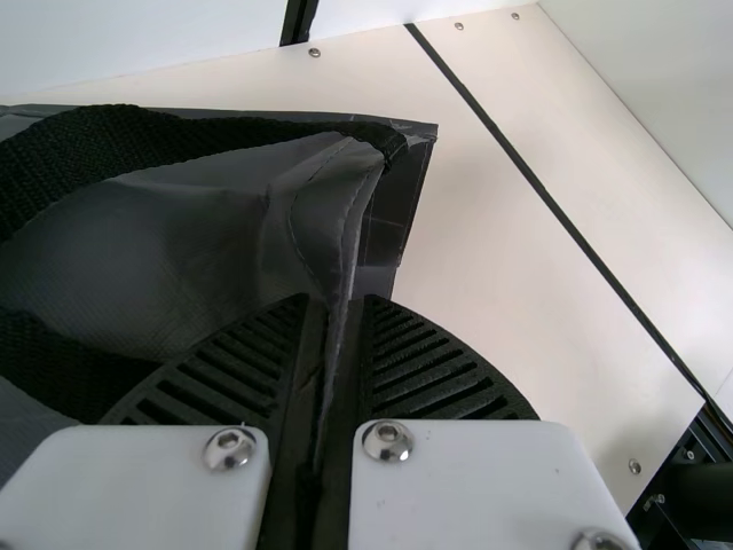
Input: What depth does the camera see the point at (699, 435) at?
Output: 0.482 m from the camera.
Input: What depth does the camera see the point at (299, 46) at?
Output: 0.514 m from the camera.
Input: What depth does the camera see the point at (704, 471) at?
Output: 0.426 m from the camera.
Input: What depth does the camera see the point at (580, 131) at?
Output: 0.638 m from the camera.
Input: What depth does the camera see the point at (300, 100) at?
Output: 0.481 m from the camera.
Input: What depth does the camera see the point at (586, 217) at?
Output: 0.562 m from the camera.
